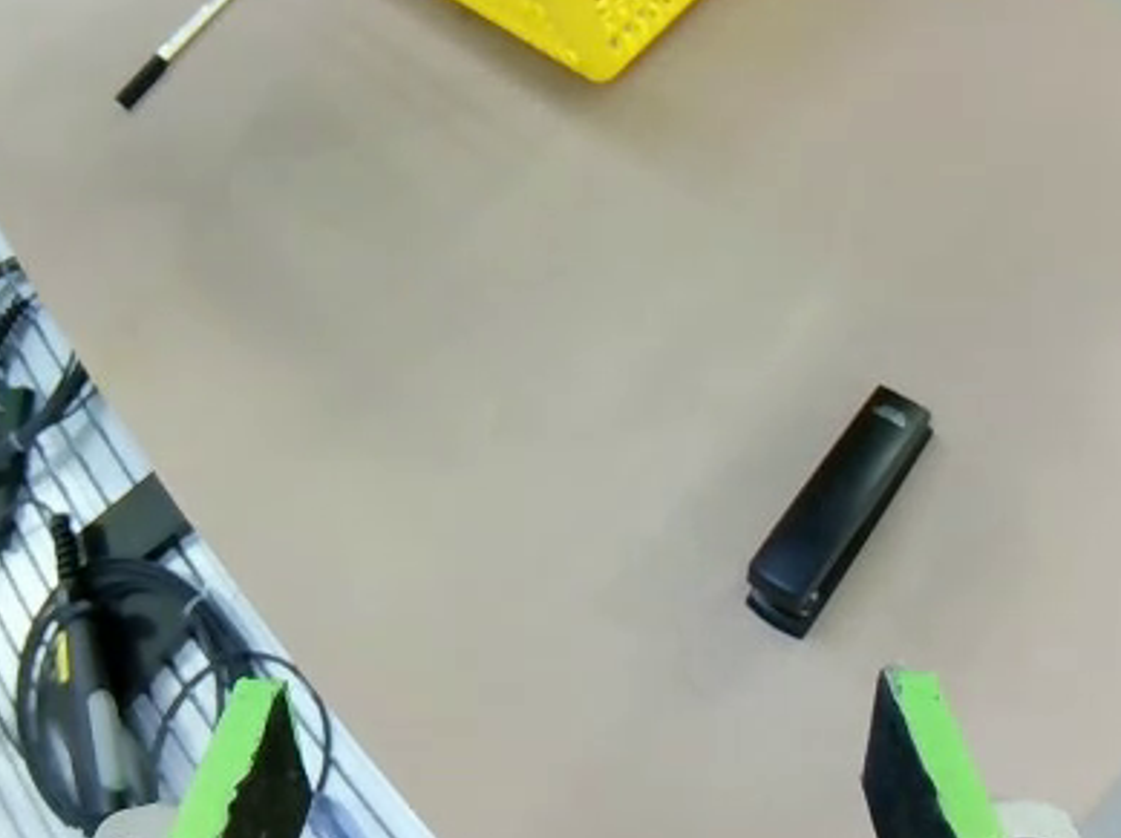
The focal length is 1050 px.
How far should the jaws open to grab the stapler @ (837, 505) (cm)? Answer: Roughly 3.5cm.
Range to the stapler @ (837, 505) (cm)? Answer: Estimated at 43.9cm.
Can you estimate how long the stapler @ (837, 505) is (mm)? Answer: close to 119mm
